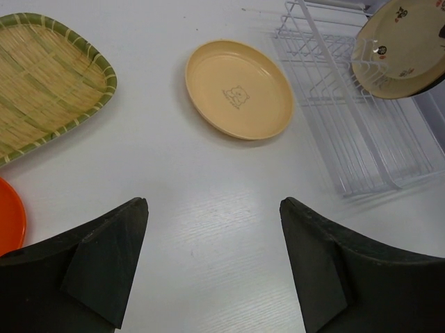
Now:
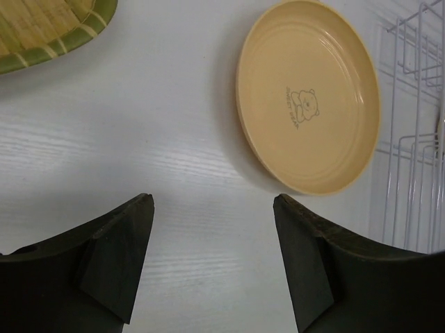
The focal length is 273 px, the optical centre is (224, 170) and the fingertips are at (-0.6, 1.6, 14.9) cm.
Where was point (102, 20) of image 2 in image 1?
[113, 88]
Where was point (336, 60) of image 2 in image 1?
[246, 65]
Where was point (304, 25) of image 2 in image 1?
[216, 54]
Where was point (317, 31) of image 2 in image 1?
[226, 54]
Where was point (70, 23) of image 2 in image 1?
[98, 95]
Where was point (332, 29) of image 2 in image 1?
[234, 49]
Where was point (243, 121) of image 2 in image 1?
[205, 117]
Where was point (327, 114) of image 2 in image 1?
[255, 95]
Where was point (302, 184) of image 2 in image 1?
[258, 134]
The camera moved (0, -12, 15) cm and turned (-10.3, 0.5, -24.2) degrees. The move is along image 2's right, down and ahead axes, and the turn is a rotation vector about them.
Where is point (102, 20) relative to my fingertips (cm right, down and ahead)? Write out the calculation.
In image 1: (113, 88)
Lens distortion: small
Corrected for the turn = (113, 88) rotated by (10.3, -0.5, 24.2) degrees = (158, -12)
Shift in x = 158 − 102 = 56 px
Pixels from centre = 158 − 224 = -66 px
Depth = (focal length × move right − pixels from centre × move ahead) ÷ shift = (273 × 0 − (-66) × 15) ÷ 56 = (0 − (-990)) ÷ 56 = 990 ÷ 56 = 17.7 cm
Right of the camera ≈ -8.0 cm
Down from the camera ≈ -9.9 cm
From the fingertips = (right, down, depth) − fingertips = (-8.0, -9.9, 17.7) − (-0.6, 1.6, 14.9) = (-7.4, -11.5, 2.8) cm
Between the fingers? no
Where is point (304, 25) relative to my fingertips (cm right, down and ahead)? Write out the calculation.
In image 1: (216, 54)
Lens distortion: small
Corrected for the turn = (216, 54) rotated by (10.3, -0.5, 24.2) degrees = (277, 0)
Shift in x = 277 − 304 = -27 px
Pixels from centre = 277 − 224 = 53 px
Depth = (focal length × move right − pixels from centre × move ahead) ÷ shift = (273 × 0 − 53 × 15) ÷ (-27) = (0 − 795) ÷ (-27) = -795 ÷ (-27) = 29.4 cm
Right of the camera ≈ 8.8 cm
Down from the camera ≈ -15.9 cm
From the fingertips = (right, down, depth) − fingertips = (8.8, -15.9, 29.4) − (-0.6, 1.6, 14.9) = (9.4, -17.5, 14.5) cm
Between the fingers? no
